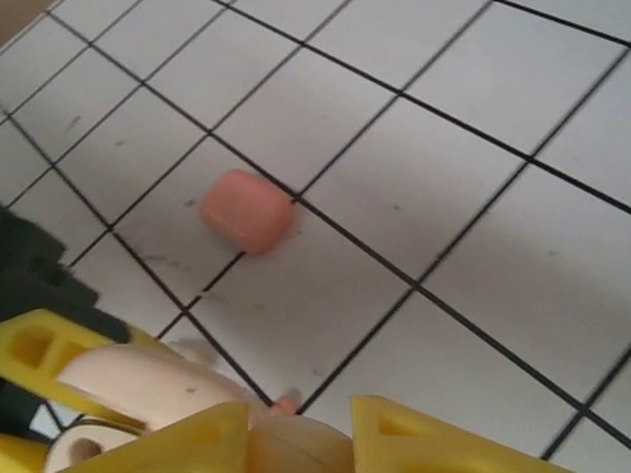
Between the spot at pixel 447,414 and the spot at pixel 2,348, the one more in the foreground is the spot at pixel 2,348.
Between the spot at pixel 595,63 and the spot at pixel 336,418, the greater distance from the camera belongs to the spot at pixel 595,63.
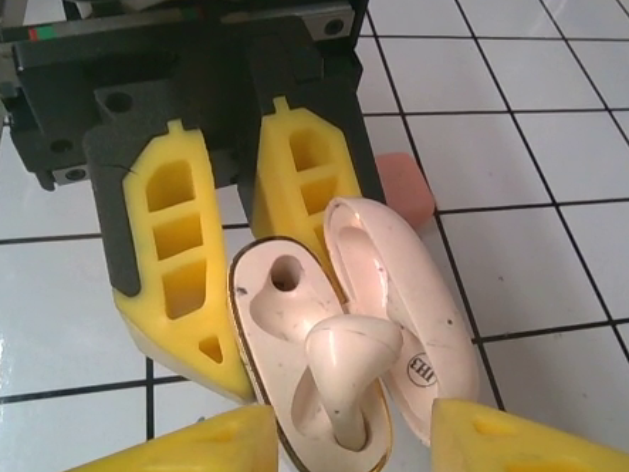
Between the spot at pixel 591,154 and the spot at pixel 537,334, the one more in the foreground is the spot at pixel 537,334.
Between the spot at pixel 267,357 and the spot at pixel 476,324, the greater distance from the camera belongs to the spot at pixel 476,324.
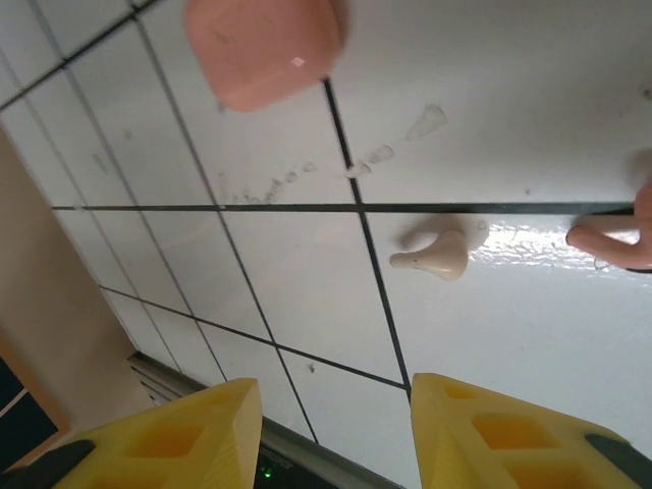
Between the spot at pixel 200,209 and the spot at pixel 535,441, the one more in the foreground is the spot at pixel 535,441.
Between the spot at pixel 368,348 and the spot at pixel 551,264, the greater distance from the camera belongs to the spot at pixel 368,348.
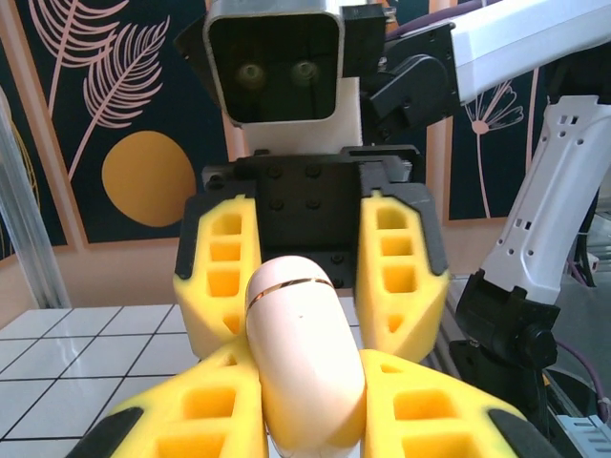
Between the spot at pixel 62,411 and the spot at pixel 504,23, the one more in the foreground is the spot at pixel 504,23.
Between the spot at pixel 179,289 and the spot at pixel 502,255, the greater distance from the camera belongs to the spot at pixel 502,255.
